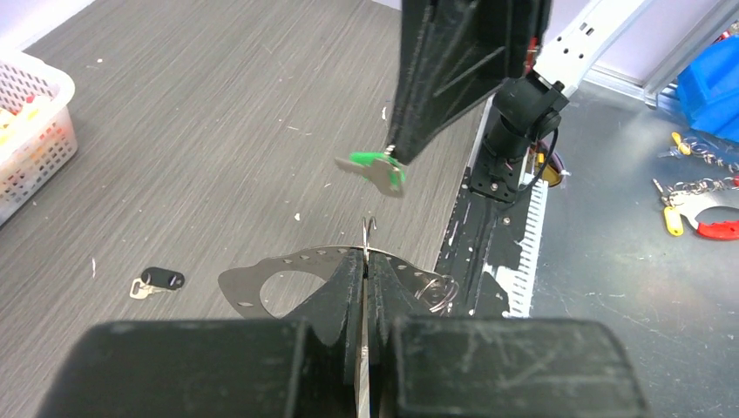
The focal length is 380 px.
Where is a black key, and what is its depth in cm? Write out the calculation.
Location: (160, 278)
Opposite edges: (142, 273), (183, 283)
Apparent size = √((183 - 142)² + (283 - 273)²) = 42 px
Actual size ≈ 4.8 cm
Depth = focal length × actual size / apparent size = 380 × 4.8 / 42 = 43.4 cm
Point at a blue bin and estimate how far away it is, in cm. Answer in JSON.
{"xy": [709, 77], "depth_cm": 71.8}
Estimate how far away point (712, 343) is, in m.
0.481
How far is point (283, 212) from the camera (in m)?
0.499
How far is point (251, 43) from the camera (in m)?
0.654
